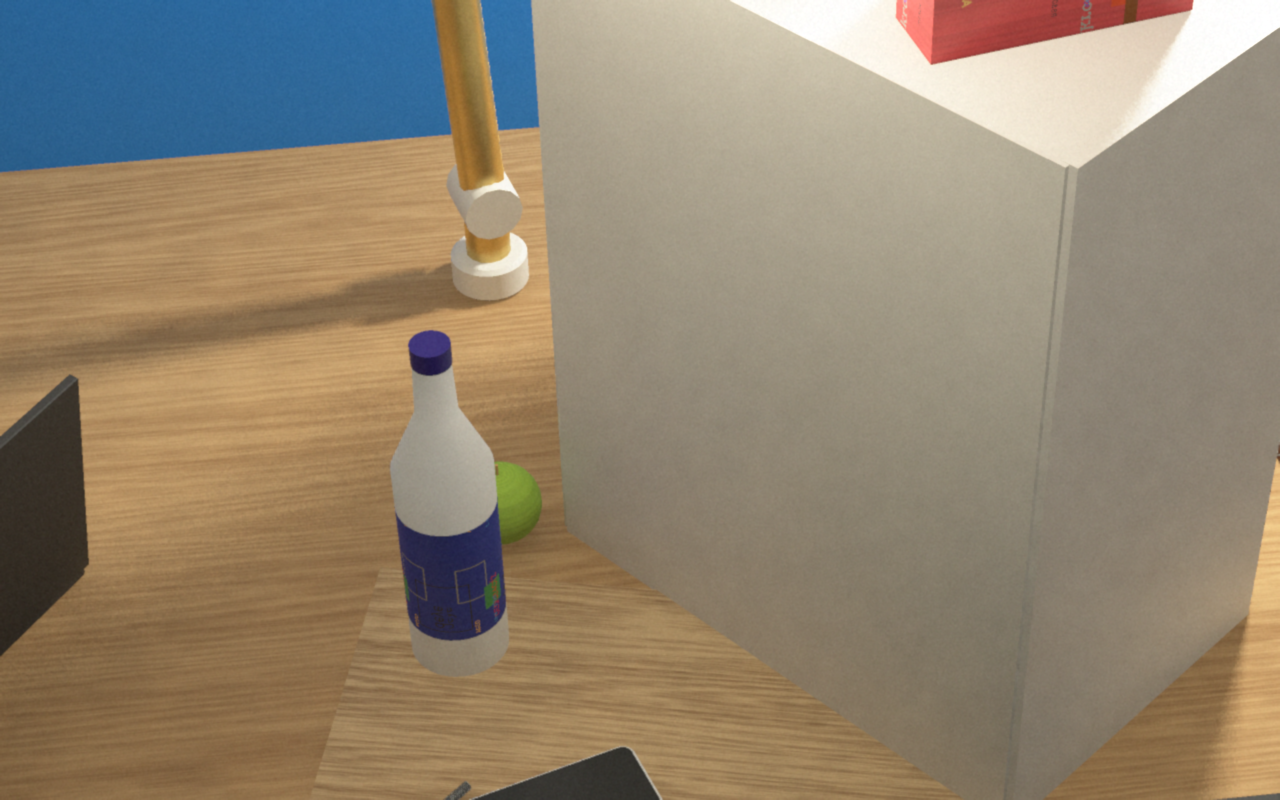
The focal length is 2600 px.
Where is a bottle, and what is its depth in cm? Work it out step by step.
Position in the image: (448, 524)
Endpoints: (395, 509), (496, 497)
Apparent span = sqrt((496 - 395)**2 + (509 - 497)**2) = 102 px
Physical span ~ 7.4 cm
Depth = focal length * physical span / apparent span = 2600 * 7.4 / 102 = 188.6 cm
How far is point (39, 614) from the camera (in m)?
2.054
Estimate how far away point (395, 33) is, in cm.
246.1
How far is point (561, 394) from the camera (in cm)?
201.7
